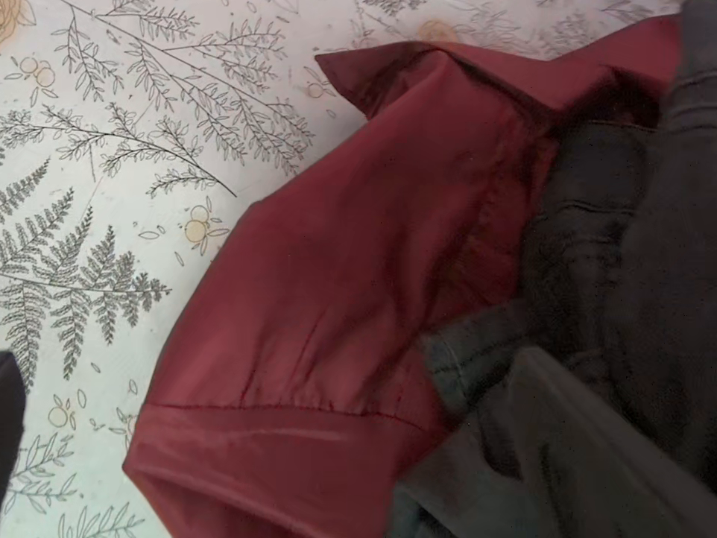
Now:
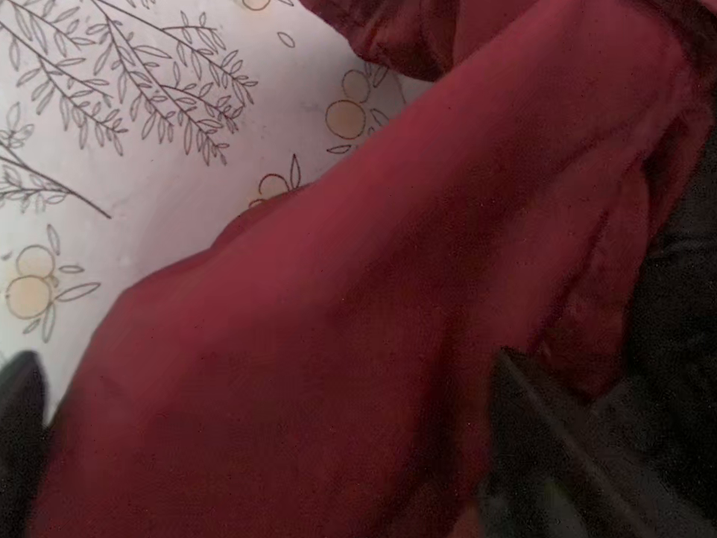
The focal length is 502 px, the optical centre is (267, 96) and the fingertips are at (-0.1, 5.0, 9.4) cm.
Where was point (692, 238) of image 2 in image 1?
[543, 213]
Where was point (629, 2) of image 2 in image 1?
[484, 90]
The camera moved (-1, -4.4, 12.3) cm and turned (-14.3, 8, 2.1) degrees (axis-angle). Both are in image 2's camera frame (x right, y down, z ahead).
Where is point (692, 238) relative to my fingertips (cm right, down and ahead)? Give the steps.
Match in image 1: (543, 213)
Lens distortion: small
Corrected for the turn = (543, 213) rotated by (14.3, -8, -2.1) degrees = (454, 74)
Disparity in x = 454 - 692 = -238 px
Pixels from centre = 454 - 267 = 187 px
Depth = (focal length * move right - pixels from centre * move ahead) / disparity = (502 * (-1) - 187 * 12.3) / (-238) = (-502 - 2300.1) / (-238) = -2802.1 / (-238) = 11.8 cm
Right of the camera: about 10.0 cm
Down from the camera: about 3.1 cm
Offset = (right, down, depth) - fingertips = (10.0, 3.1, 11.8) - (-0.1, 5.0, 9.4) = (10.1, -1.9, 2.4) cm
If I closed now, would that point be between the fingertips? no
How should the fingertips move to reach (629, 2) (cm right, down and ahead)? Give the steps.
Match in image 1: (484, 90)
Lens distortion: small
Corrected for the turn = (484, 90) rotated by (14.3, -8, -2.1) degrees = (408, -42)
Disparity in x = 408 - 629 = -221 px
Pixels from centre = 408 - 267 = 141 px
Depth = (focal length * move right - pixels from centre * move ahead) / disparity = (502 * (-1) - 141 * 12.3) / (-221) = (-502 - 1734.3) / (-221) = -2236.3 / (-221) = 10.1 cm
Right of the camera = (x - centre x) * depth / focal length = (629 - 267) * 10.1 / 502 = 7.3 cm
Down from the camera = (y - centre y) * depth / focal length = (2 - 96) * 10.1 / 502 = -1.9 cm
Offset = (right, down, depth) - fingertips = (7.3, -1.9, 10.1) - (-0.1, 5.0, 9.4) = (7.4, -6.9, 0.7) cm
If I closed now, would that point be between the fingertips? no
